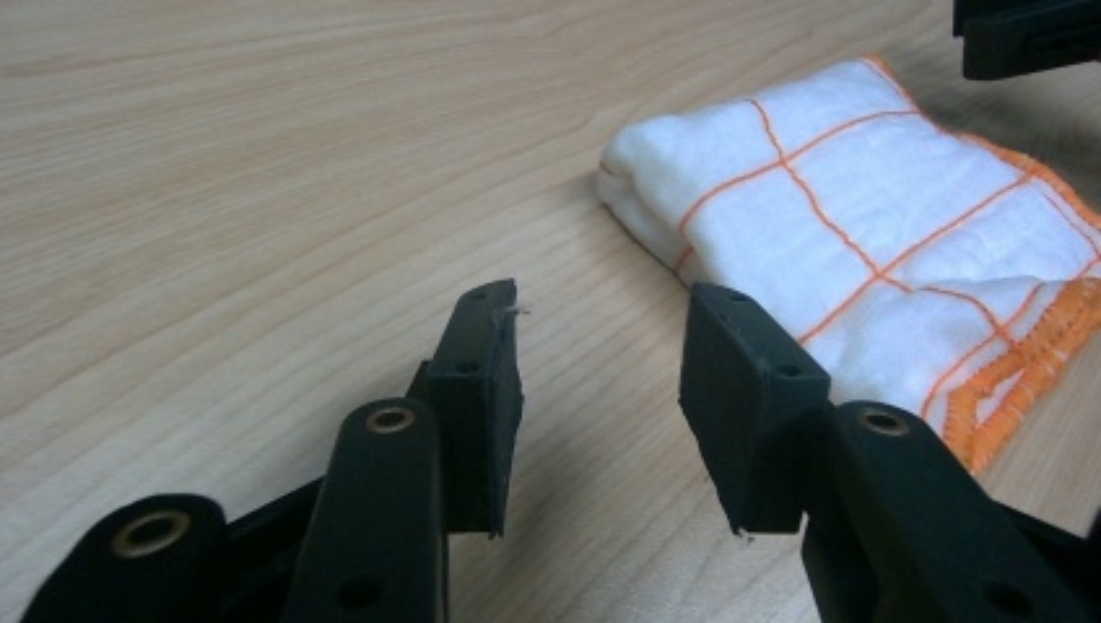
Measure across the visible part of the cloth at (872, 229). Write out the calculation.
Actual span ~ 12.7 cm
Opposite edges: (717, 104), (1055, 376)
Span in pixels = sqrt((1055 - 717)**2 + (376 - 104)**2) = 434 px
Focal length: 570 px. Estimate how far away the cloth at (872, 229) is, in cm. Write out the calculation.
Depth = focal length * actual span / span in pixels = 570 * 12.7 / 434 = 16.7 cm
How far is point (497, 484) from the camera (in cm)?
7.8
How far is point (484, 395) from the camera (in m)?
0.07
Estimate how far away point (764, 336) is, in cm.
8.2
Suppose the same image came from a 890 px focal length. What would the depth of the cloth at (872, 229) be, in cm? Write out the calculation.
Depth = focal length * actual span / span in pixels = 890 * 12.7 / 434 = 26.0 cm
